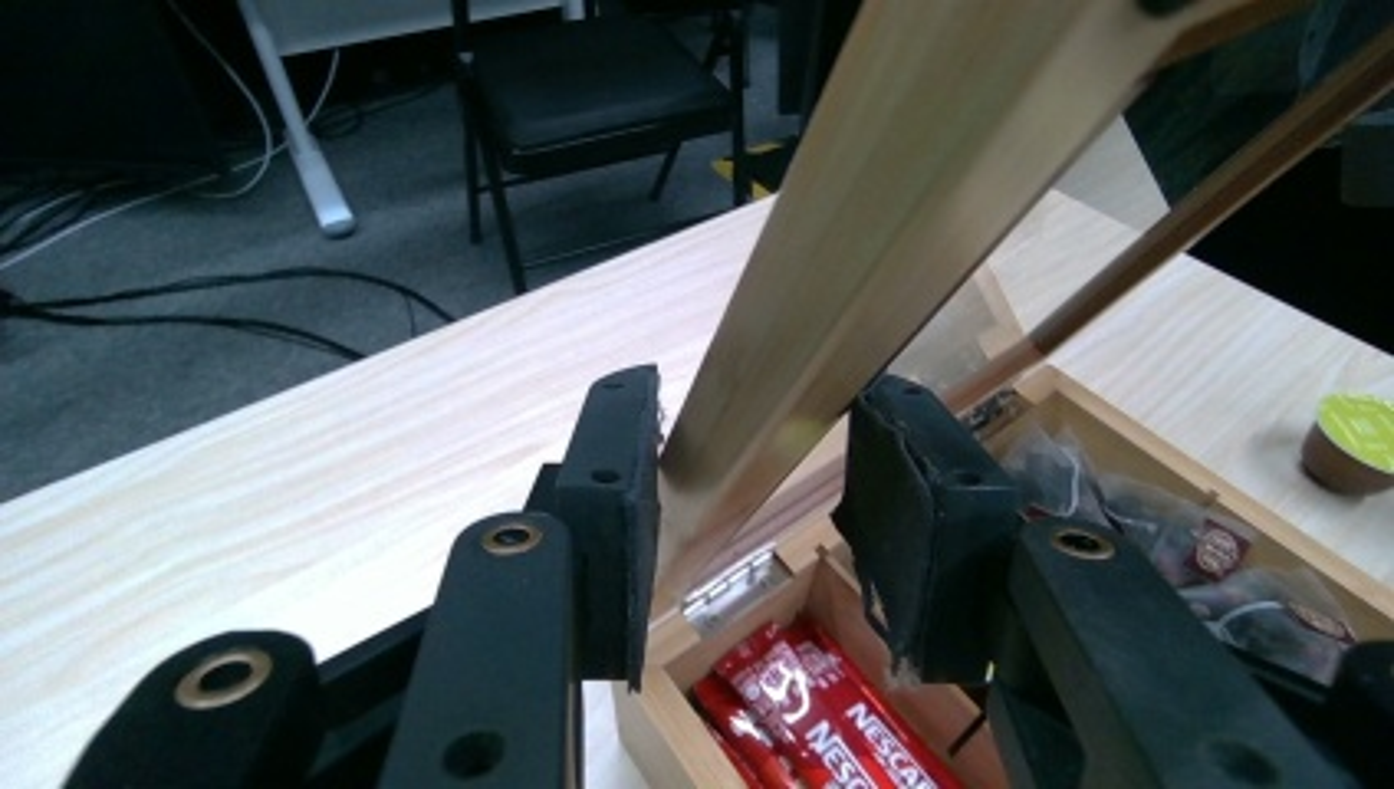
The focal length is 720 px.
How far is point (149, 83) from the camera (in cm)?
135.1
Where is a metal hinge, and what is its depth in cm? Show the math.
Location: (718, 599)
Edge pixels: (692, 620), (774, 560)
Apparent size = sqrt((774 - 692)**2 + (620 - 560)**2) = 102 px
Physical size ~ 3.5 cm
Distance = focal length * physical size / apparent size = 720 * 3.5 / 102 = 24.7 cm
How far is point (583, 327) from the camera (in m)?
0.435
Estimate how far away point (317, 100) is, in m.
1.783
